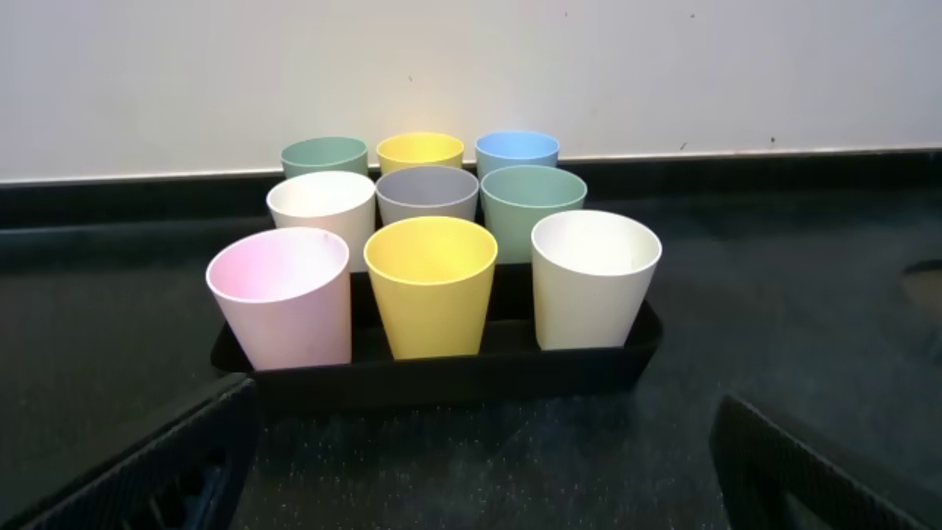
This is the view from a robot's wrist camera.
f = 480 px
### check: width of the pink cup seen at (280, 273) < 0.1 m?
yes

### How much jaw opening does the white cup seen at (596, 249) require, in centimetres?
I'd estimate 6.5 cm.

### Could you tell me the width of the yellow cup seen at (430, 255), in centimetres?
About 6.3 cm, judging by the image.

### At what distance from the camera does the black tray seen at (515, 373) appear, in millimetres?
It's about 277 mm away.

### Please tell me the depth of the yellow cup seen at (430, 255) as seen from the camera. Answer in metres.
I'd estimate 0.303 m.

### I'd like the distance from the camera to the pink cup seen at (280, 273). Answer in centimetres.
28.9 cm from the camera.

